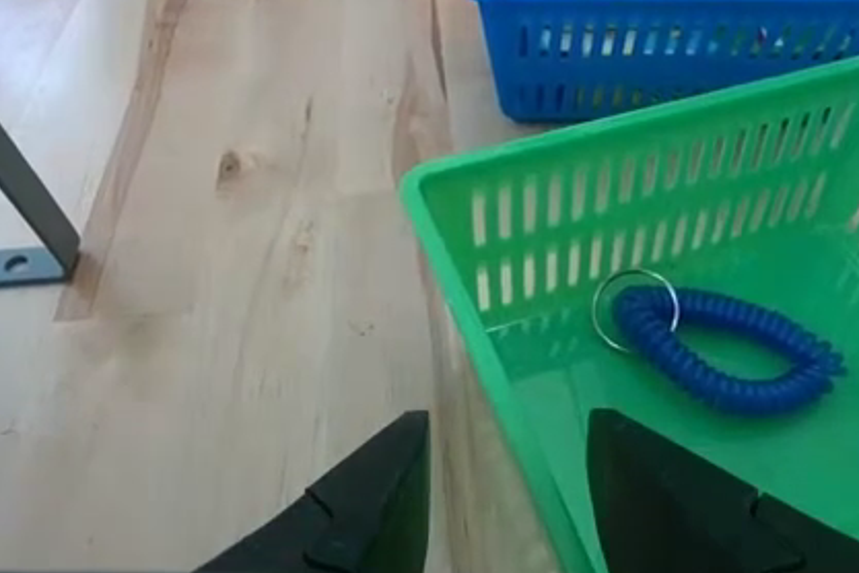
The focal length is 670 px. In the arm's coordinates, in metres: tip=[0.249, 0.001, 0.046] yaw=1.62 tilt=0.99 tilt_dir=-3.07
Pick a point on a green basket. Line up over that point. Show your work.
Green basket: pixel (837, 190)
Spot straight below the gripper: (503, 550)
Gap right in the image: about 0.105 m
Gap up in the image: about 0.100 m
Image right, in the arm's axes = (cos(yaw), sin(yaw)) = (cos(1.62), sin(1.62)) = (-0.049, 0.999)
Image up, in the arm's axes = (-sin(yaw), cos(yaw)) = (-0.999, -0.049)
Move = gap right * image right + gap up * image up = 0.105 * (-0.049, 0.999) + 0.100 * (-0.999, -0.049) = (-0.105, 0.100) m
Target = tip + move = (0.249, 0.001) + (-0.105, 0.100) = (0.144, 0.101) m
Distance to move = sqrt((-0.105)^2 + 0.100^2) = 0.145 m
Lined up before the move (within 0.02 m)? 0.145 >= 0.02, so no
